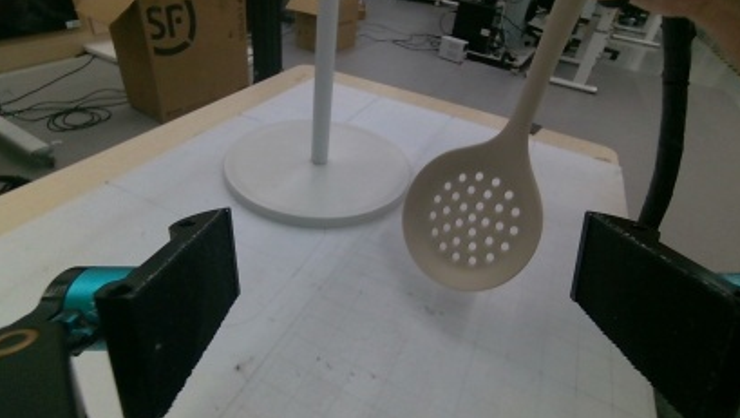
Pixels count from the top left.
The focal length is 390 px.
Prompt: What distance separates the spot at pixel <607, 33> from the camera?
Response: Approx. 2.566 m.

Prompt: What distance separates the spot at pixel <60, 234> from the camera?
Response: Approx. 0.329 m.

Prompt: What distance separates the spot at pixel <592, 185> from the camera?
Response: Approx. 0.500 m.

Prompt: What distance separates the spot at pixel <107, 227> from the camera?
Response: Approx. 0.343 m.

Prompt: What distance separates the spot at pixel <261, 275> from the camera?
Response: Approx. 0.319 m.

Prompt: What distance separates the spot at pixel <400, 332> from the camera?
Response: Approx. 0.291 m.

